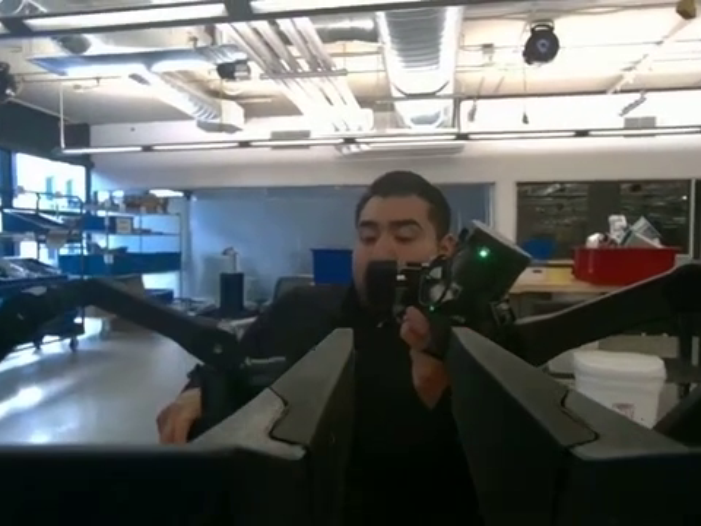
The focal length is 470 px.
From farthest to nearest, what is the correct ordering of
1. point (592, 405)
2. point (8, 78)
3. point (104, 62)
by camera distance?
point (8, 78) → point (104, 62) → point (592, 405)

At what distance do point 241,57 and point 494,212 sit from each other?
2964 mm

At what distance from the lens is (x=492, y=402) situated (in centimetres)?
7.8

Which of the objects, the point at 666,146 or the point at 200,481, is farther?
the point at 666,146

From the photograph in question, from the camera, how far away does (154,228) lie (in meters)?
5.142

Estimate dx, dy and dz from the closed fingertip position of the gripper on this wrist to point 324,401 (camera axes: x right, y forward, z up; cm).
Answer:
(-1.7, -4.0, 0.0)

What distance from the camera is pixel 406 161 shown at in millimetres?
5205

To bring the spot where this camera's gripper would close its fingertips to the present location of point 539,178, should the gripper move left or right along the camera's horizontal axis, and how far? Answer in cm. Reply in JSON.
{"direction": "right", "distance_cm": 200.3}

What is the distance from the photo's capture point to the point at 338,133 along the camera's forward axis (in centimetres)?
501.1

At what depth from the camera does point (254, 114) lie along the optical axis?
204.39 inches

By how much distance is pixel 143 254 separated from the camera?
5080 mm

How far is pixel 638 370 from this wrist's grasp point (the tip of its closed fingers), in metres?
2.596

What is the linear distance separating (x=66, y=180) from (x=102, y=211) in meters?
0.473

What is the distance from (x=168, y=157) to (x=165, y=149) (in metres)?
0.083

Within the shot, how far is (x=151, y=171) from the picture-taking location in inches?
206.40

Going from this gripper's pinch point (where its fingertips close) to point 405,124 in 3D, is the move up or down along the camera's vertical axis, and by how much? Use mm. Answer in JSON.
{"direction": "up", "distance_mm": 1439}

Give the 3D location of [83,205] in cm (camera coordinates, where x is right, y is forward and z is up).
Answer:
(-275.9, 496.7, 59.8)

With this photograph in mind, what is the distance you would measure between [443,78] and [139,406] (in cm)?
342.3

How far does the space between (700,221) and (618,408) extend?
3.605 meters

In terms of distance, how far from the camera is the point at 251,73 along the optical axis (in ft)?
12.611

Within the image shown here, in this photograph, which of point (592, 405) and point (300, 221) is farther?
point (300, 221)

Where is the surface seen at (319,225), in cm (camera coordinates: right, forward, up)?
(-34.0, 521.4, 40.7)

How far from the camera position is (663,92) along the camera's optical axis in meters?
4.600

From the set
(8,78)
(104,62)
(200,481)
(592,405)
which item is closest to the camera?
(200,481)

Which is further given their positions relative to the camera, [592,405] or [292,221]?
[292,221]

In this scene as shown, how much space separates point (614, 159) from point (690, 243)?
1171 mm

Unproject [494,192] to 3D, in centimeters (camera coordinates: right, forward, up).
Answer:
(154.6, 504.0, 76.0)
